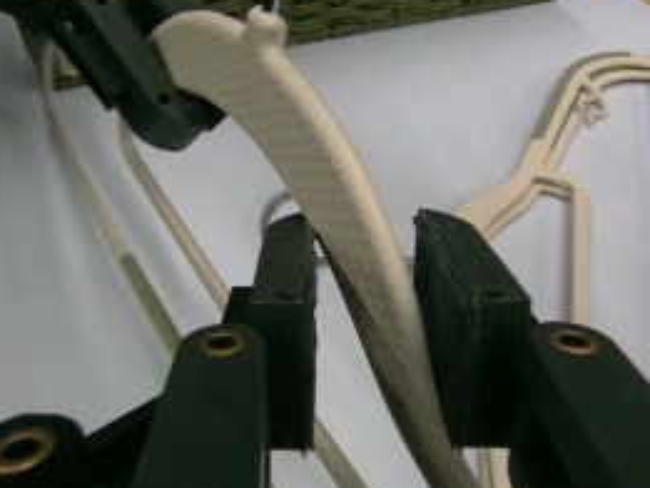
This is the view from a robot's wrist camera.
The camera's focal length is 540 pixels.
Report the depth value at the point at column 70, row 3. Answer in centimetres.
Roughly 12.9 centimetres.
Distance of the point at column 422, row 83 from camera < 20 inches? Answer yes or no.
Yes.
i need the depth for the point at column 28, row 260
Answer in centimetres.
Roughly 24.7 centimetres.
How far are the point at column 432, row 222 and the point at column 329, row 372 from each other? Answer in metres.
Roughly 0.126 metres.
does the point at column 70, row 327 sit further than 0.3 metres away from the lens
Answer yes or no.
No.
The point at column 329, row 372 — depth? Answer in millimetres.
Roughly 220 millimetres.
